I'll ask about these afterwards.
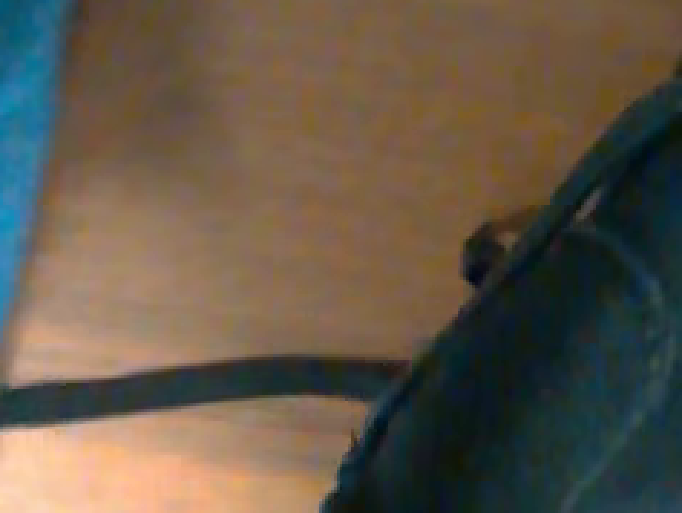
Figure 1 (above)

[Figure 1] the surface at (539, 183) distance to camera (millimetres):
277
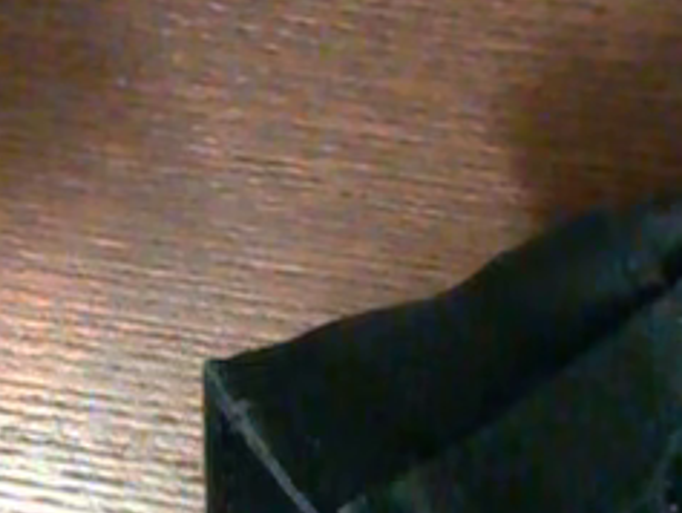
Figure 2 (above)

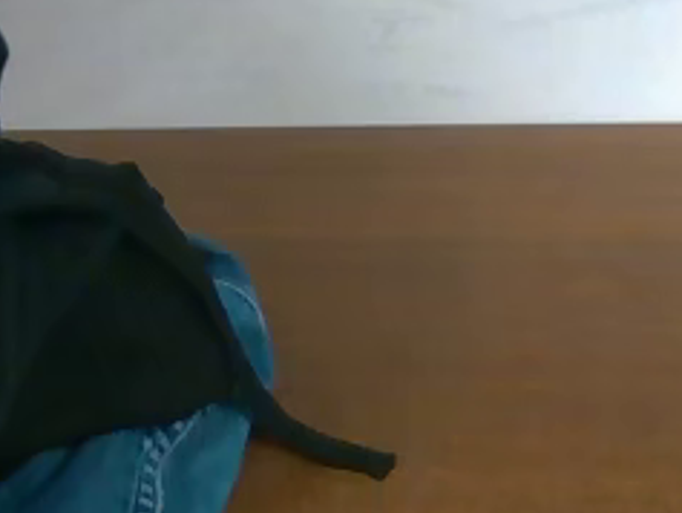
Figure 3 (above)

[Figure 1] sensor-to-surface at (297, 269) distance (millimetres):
284
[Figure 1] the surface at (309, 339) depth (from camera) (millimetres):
287
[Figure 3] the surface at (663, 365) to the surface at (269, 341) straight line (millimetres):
168
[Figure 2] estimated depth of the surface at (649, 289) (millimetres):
110
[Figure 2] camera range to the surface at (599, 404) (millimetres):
103
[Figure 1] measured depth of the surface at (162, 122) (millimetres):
281
